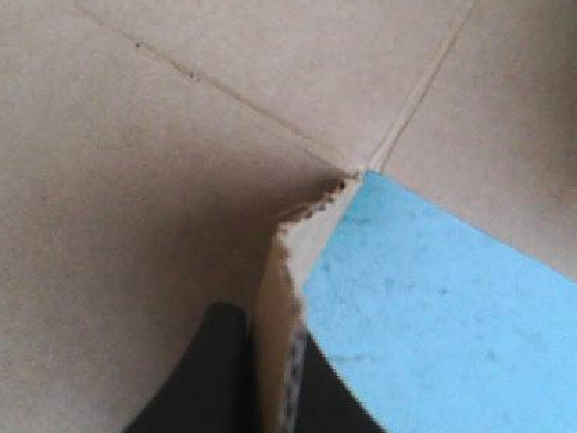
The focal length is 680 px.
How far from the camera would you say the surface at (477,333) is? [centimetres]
About 26.3 cm
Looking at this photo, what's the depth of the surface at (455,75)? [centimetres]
About 24.5 cm
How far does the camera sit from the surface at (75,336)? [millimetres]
About 205 mm
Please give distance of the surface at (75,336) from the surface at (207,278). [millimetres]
About 43 mm
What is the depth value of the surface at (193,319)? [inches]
About 8.6 in
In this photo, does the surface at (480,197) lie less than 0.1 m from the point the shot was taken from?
Nope
